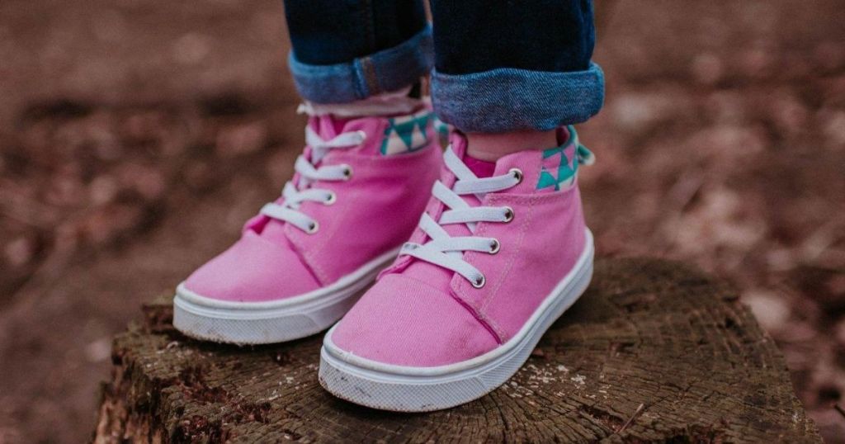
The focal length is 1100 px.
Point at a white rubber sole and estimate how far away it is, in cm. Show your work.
Pixel: (451, 375)
Opposite edges: (342, 399), (588, 284)
Apparent size = sqrt((588 - 342)^2 + (399 - 284)^2) = 272 px
Real size: about 14.1 cm
Distance = focal length * real size / apparent size = 1100 * 14.1 / 272 = 57.0 cm
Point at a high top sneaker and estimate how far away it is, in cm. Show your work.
Pixel: (469, 284)
Opposite edges: (360, 403), (588, 152)
Apparent size = sqrt((588 - 360)^2 + (403 - 152)^2) = 339 px
Real size: about 18.6 cm
Distance = focal length * real size / apparent size = 1100 * 18.6 / 339 = 60.4 cm
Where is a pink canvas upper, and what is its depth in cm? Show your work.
Pixel: (448, 298)
Opposite edges: (370, 359), (577, 189)
Apparent size = sqrt((577 - 370)^2 + (359 - 189)^2) = 268 px
Real size: about 14.7 cm
Distance = focal length * real size / apparent size = 1100 * 14.7 / 268 = 60.3 cm
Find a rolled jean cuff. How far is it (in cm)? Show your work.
Pixel: (517, 99)
Opposite edges: (432, 101), (603, 96)
Apparent size = sqrt((603 - 432)^2 + (101 - 96)^2) = 171 px
Real size: about 9.1 cm
Distance = focal length * real size / apparent size = 1100 * 9.1 / 171 = 58.5 cm
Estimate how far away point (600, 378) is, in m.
0.611
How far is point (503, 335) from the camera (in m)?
0.605
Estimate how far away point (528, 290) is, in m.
0.624
